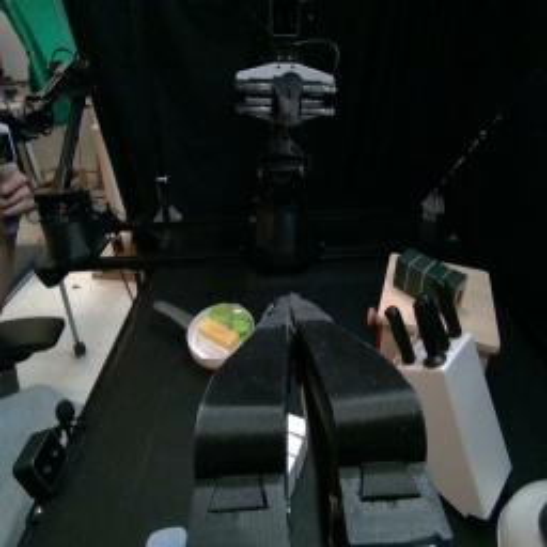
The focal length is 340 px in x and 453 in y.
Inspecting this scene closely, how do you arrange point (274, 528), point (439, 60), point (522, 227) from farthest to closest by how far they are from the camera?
point (439, 60) > point (522, 227) > point (274, 528)

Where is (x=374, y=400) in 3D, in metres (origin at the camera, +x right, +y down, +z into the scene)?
(0.022, 0.022, 0.075)

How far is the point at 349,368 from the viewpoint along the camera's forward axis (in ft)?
0.284

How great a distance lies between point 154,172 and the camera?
0.989 meters

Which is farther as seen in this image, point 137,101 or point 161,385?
point 137,101

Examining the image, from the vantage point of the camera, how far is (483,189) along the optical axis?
786 mm

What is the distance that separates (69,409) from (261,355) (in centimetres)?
49.8

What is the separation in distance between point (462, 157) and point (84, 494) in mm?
958

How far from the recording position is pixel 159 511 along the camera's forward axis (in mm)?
403

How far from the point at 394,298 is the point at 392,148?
0.571 m

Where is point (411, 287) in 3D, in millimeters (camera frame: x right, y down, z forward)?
(194, 17, 477)

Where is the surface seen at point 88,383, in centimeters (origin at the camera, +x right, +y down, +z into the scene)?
(-91.9, 41.3, 164.0)

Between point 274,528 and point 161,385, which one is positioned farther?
point 161,385

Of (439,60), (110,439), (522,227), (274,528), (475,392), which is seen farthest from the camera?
(439,60)

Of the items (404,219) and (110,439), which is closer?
(110,439)

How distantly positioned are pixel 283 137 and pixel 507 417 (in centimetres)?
56.5

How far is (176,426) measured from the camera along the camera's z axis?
0.497 m

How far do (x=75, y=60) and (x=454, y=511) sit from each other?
1.032m

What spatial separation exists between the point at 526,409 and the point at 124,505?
1.893ft

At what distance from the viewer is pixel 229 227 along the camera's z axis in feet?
3.349

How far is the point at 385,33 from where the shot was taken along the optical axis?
852 millimetres

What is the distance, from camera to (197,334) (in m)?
0.589

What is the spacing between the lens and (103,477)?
0.438 meters
